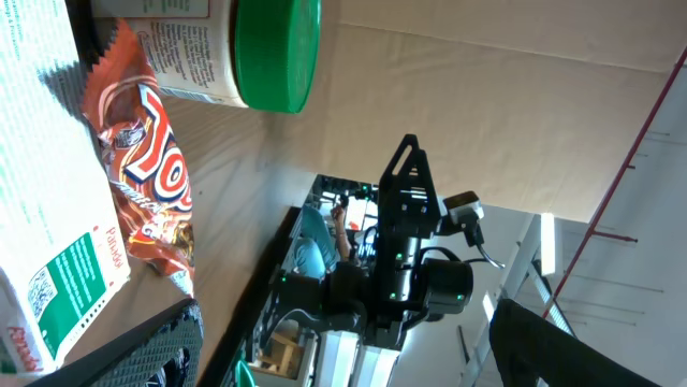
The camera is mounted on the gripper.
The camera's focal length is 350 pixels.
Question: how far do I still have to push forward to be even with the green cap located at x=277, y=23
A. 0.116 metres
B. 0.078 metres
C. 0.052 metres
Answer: B

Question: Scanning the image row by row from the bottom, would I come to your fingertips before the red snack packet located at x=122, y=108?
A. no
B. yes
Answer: B

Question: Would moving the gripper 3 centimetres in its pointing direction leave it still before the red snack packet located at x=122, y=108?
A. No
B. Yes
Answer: B

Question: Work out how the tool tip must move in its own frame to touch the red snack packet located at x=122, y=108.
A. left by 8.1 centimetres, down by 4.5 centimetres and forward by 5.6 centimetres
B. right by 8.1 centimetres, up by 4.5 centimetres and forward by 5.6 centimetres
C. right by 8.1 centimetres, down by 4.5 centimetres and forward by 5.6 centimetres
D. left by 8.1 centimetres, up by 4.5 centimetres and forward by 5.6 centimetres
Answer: D

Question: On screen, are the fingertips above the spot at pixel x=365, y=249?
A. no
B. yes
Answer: A

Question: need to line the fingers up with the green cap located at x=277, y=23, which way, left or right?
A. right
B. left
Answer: B

